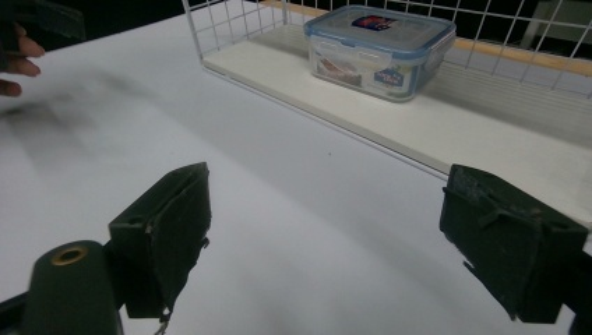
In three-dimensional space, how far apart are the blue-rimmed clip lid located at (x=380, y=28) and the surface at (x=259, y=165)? 6.5 inches
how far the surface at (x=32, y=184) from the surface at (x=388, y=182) 11.0 inches
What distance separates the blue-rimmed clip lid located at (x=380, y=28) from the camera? 10.8 inches
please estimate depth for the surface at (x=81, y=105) 13.1 inches
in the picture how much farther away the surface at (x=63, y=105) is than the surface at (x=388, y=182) 4.4 inches
